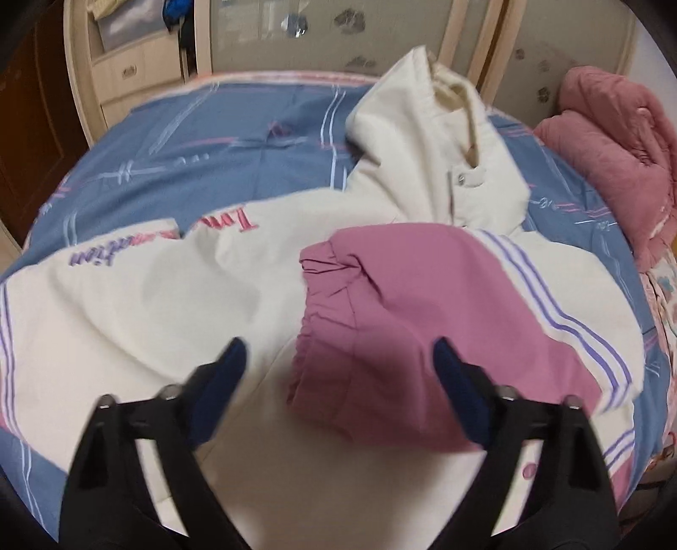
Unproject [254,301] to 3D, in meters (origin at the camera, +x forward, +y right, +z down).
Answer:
(0.168, -0.058, 0.021)

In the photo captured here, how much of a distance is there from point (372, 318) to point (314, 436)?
0.253ft

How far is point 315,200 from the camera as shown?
0.215m

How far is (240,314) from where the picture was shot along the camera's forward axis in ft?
0.522

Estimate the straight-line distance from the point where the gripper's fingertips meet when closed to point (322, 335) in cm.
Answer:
0.9

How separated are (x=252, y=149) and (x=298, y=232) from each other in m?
0.145

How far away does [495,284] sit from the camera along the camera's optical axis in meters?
0.167

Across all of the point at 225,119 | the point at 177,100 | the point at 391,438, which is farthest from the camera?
the point at 177,100

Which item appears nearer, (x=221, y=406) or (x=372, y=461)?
(x=221, y=406)

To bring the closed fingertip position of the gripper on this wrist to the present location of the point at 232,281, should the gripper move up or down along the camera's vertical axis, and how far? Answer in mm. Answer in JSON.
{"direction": "up", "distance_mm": 27}

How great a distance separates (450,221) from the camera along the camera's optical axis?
227 millimetres

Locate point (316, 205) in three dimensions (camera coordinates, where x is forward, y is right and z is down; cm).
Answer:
(21.2, -1.9, -5.4)

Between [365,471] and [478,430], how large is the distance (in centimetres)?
9.3

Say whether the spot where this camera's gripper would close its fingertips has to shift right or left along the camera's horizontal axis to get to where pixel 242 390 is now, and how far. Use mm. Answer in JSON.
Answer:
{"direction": "left", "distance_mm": 56}

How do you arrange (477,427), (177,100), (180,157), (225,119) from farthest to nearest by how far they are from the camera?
(177,100) → (225,119) → (180,157) → (477,427)

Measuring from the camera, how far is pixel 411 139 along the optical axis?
229 millimetres

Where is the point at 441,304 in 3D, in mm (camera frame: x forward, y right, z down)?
(153, 64, 22)

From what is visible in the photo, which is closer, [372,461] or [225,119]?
[372,461]

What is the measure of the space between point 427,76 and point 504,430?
0.317 m

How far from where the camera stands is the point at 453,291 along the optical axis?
6.29 inches

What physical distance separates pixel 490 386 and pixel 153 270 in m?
0.188

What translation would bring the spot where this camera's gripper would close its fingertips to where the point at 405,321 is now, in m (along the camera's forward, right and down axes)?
(0.012, 0.038, -0.006)

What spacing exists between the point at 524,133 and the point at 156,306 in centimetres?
93.7

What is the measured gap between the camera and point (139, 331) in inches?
4.69

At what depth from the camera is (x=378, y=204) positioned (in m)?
0.222

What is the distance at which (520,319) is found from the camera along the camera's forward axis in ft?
0.507

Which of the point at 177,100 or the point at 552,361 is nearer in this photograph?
the point at 552,361
